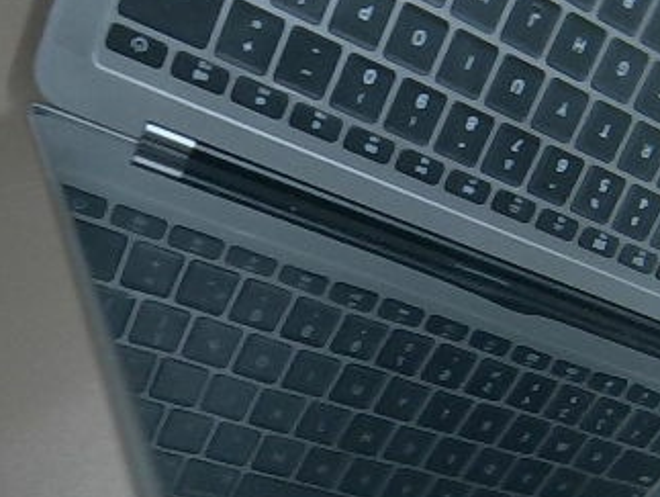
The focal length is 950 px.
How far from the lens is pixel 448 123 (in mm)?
299

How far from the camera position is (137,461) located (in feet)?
0.33

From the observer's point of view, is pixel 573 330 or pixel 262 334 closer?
pixel 262 334

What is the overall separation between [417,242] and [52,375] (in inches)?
4.77

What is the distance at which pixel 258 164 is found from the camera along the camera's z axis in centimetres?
27.8

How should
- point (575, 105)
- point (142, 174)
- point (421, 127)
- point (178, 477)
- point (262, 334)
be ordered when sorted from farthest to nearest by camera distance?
1. point (575, 105)
2. point (421, 127)
3. point (142, 174)
4. point (262, 334)
5. point (178, 477)

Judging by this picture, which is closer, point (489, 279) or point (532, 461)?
point (532, 461)

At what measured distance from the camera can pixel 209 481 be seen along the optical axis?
0.342 feet

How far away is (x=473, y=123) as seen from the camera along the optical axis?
303mm

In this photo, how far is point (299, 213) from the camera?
0.942ft

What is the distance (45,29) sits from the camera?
0.24 metres

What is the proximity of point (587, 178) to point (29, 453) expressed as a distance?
200 mm

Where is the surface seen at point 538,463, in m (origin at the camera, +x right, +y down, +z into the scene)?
(0.038, 0.039, 0.175)

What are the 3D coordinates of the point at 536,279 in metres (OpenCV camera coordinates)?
(0.069, 0.011, 0.329)

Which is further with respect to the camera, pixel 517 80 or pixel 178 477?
pixel 517 80

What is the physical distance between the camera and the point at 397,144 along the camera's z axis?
0.966ft

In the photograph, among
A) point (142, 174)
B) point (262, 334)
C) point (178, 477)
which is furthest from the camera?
point (142, 174)

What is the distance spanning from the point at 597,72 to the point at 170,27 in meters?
0.14

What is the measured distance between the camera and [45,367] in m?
0.28

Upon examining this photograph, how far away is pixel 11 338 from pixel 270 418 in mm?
160

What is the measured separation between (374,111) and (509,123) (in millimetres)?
47

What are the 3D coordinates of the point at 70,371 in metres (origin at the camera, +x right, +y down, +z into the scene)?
(-0.078, 0.037, 0.279)

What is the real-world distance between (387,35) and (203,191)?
6.9cm
